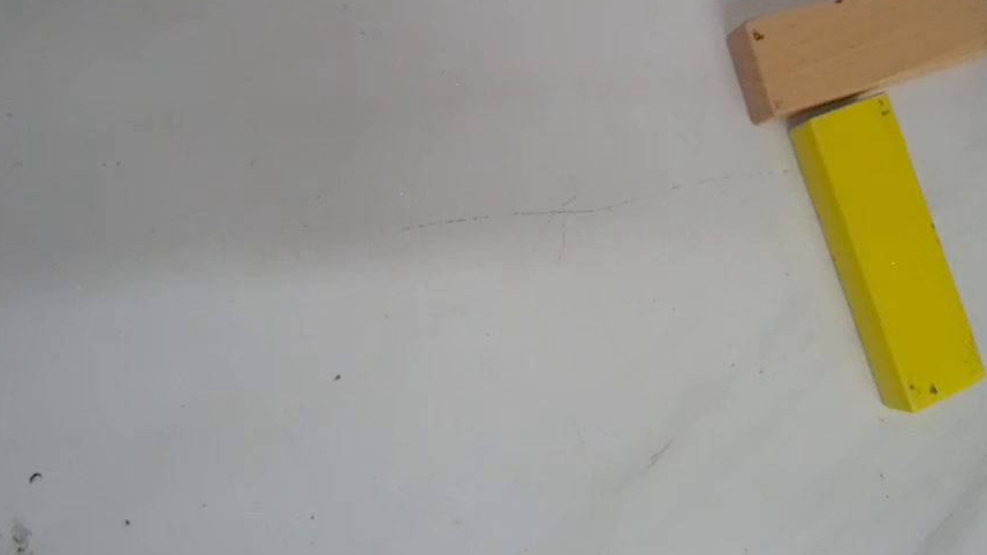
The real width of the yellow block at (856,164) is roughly 0.032 metres.
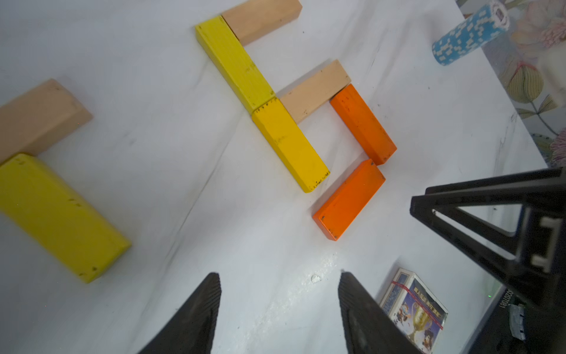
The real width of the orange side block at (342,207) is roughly 0.032 metres.
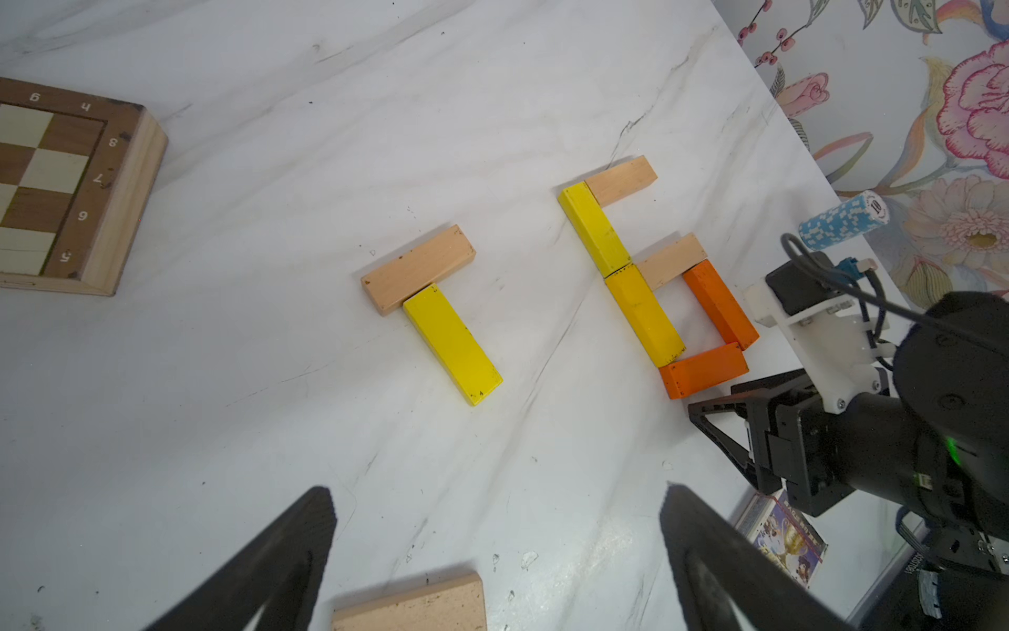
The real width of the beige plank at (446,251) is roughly 0.029 metres.
